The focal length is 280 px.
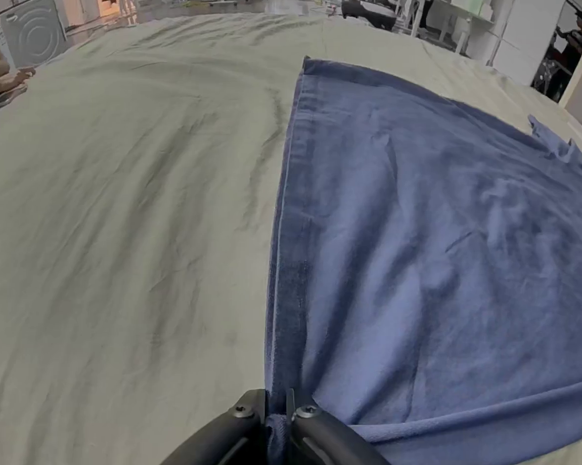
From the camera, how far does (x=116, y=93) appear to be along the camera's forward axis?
1.029ft

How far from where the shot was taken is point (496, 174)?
0.274m

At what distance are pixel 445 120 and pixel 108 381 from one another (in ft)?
1.435

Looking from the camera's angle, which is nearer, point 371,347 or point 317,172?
point 371,347

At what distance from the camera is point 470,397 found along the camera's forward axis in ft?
0.398

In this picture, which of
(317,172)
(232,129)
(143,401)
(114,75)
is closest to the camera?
(143,401)

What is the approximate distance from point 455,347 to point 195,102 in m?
0.335

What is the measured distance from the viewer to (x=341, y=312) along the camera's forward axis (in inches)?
5.80

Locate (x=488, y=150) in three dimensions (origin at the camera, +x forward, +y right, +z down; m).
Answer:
(0.307, 0.260, -0.115)

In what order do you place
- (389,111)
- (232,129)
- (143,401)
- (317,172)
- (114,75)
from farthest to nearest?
(114,75)
(389,111)
(232,129)
(317,172)
(143,401)

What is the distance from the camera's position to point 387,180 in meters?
0.223

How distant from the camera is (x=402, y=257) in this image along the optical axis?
17.5 centimetres

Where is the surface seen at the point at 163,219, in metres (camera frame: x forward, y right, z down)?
(0.183, -0.088, -0.011)

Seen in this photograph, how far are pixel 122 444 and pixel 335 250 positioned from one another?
163 mm

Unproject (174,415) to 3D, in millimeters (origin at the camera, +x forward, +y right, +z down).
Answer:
(110, -57, 89)

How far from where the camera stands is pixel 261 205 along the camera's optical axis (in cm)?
19.7

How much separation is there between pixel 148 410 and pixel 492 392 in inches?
7.74

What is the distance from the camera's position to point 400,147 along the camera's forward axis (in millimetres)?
259

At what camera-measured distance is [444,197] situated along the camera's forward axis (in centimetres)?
22.4

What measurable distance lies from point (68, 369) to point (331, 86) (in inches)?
14.97

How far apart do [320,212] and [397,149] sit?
0.413 ft

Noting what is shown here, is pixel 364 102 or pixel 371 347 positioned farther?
pixel 364 102

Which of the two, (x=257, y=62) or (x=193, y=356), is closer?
(x=193, y=356)
